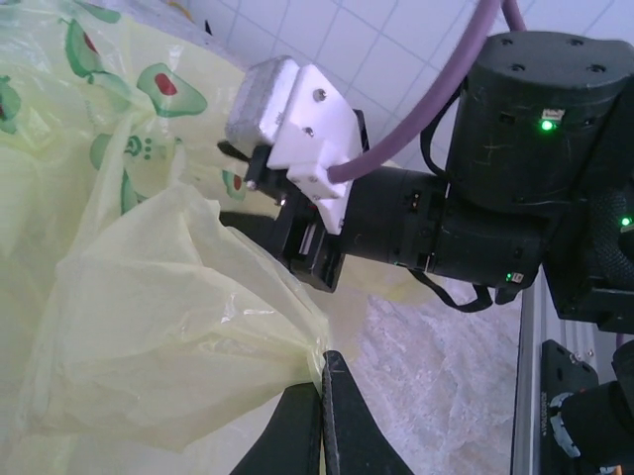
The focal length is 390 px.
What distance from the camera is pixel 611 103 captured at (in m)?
0.136

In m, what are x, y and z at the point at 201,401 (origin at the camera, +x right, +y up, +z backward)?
(-0.033, -0.047, -0.112)

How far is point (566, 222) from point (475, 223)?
0.126 ft

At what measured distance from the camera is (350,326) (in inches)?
13.71

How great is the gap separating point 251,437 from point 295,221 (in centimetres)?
16.1

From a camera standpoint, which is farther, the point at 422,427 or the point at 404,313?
the point at 404,313

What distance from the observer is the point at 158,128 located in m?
0.316

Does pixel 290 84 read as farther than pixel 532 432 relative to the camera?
No

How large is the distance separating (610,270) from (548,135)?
72 mm

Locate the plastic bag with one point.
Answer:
[168,297]

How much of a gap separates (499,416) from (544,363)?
9.9 centimetres

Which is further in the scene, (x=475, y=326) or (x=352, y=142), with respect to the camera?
(x=475, y=326)

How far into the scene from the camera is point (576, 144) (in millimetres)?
146

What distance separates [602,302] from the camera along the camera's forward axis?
0.175 meters

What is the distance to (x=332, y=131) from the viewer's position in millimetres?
170

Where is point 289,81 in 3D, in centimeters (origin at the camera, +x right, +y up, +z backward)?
(-1.1, 6.7, -16.4)

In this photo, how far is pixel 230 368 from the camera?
0.108m

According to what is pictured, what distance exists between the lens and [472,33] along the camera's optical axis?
0.113 metres
